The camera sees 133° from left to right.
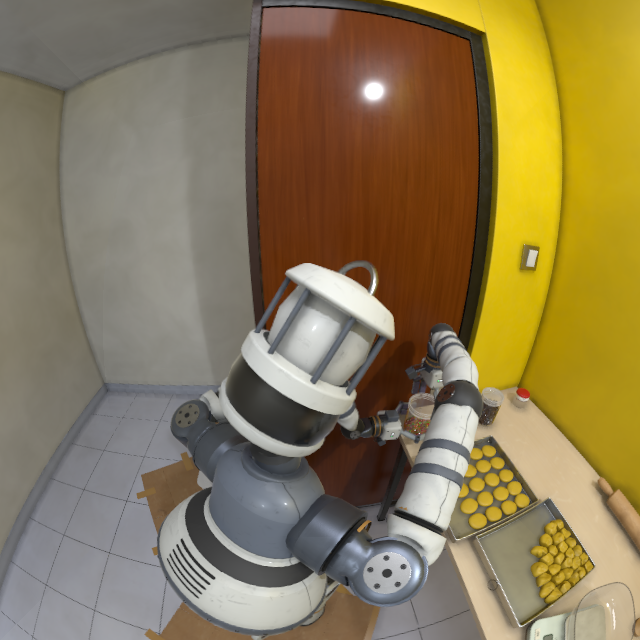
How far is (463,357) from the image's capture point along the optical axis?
0.477 m

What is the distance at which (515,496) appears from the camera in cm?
50.7

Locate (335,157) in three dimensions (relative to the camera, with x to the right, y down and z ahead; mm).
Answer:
(38, -396, 594)

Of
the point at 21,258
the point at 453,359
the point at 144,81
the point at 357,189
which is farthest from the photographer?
the point at 144,81

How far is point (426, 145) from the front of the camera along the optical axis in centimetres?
59.4

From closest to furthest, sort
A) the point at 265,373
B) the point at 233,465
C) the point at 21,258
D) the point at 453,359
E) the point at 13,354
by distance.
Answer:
the point at 265,373
the point at 233,465
the point at 453,359
the point at 13,354
the point at 21,258

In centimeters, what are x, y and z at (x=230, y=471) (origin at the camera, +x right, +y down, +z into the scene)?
(-12.7, 21.5, 33.8)

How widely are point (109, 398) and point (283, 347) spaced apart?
252.7cm

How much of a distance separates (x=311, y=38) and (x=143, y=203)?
1.527m

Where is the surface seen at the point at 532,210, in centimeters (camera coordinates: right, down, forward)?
(68.3, -35.2, 65.6)

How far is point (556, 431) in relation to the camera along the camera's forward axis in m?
0.682

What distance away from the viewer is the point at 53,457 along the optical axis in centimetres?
110.6

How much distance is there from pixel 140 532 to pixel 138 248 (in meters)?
1.756

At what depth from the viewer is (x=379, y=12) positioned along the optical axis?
0.405 metres

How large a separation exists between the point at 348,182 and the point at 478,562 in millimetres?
957

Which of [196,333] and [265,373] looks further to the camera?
[196,333]

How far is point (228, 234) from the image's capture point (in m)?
1.627

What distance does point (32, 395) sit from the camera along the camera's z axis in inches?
41.48

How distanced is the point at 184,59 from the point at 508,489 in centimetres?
263.9

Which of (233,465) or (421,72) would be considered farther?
(421,72)

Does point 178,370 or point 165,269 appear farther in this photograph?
point 178,370

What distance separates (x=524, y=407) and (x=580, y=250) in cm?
61.5

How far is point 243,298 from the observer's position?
180.9cm
